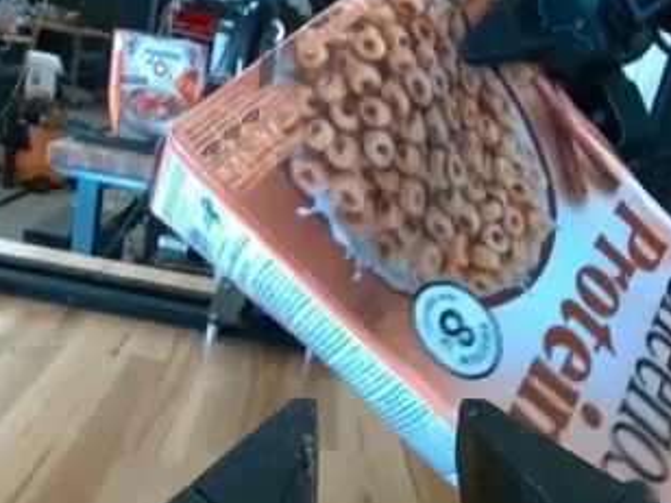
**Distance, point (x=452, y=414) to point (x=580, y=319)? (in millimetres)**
93 millimetres

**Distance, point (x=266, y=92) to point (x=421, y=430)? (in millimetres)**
145 millimetres

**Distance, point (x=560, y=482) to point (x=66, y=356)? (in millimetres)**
624 millimetres

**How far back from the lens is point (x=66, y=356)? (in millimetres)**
633 millimetres

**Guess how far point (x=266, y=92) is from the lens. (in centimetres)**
28.5 centimetres

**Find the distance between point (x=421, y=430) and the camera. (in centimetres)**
26.0 centimetres

